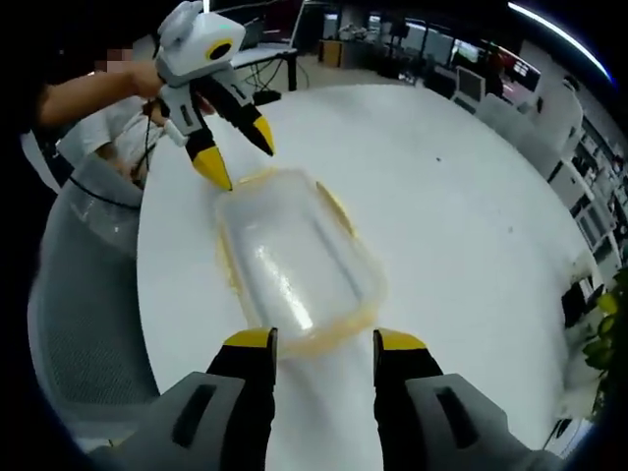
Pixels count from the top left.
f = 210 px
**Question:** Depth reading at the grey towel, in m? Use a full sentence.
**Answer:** I can't see the grey towel here.

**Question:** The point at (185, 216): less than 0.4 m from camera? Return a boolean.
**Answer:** True

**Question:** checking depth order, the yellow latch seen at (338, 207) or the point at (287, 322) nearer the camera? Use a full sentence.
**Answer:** Checking the yellow latch seen at (338, 207) against the point at (287, 322), the one with less depth is the point at (287, 322).

